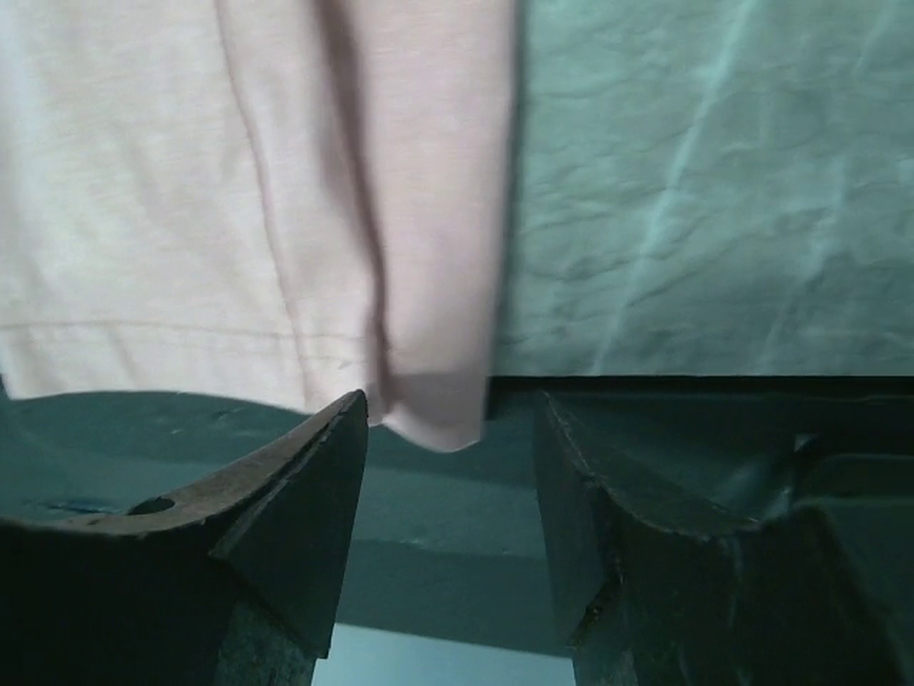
| lateral correction for the pink cloth at (252,192) | Left: 5.7 cm |
| jaw tips to the pink cloth at (252,192) forward along the gripper's pointing direction | 5.3 cm |
